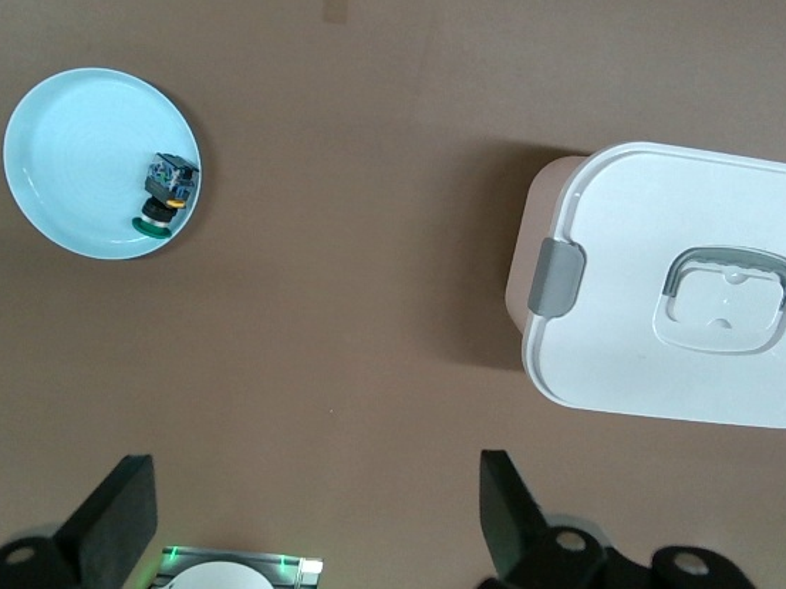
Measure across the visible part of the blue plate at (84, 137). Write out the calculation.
Real size ≈ 18.5 cm
Opposite edges: (57, 243), (140, 80)
Size in pixels = sqrt((140 - 57)^2 + (243 - 80)^2) = 183 px
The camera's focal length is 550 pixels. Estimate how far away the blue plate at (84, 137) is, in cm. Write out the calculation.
Depth = focal length * real size / size in pixels = 550 * 18.5 / 183 = 55.6 cm
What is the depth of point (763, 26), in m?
0.56
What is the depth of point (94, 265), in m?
0.58
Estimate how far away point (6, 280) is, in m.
0.57
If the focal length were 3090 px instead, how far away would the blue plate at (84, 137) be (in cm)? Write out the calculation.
Depth = focal length * real size / size in pixels = 3090 * 18.5 / 183 = 312.4 cm
